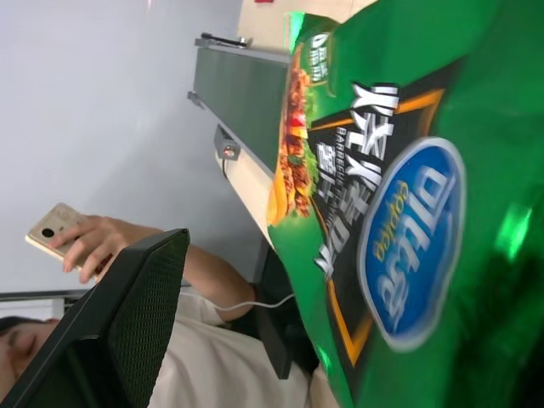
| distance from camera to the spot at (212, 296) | 0.70 m. |
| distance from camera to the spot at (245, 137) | 0.36 m. |
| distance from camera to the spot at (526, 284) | 0.07 m. |
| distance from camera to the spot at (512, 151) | 0.07 m. |
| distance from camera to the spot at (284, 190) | 0.19 m. |
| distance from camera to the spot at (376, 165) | 0.11 m. |
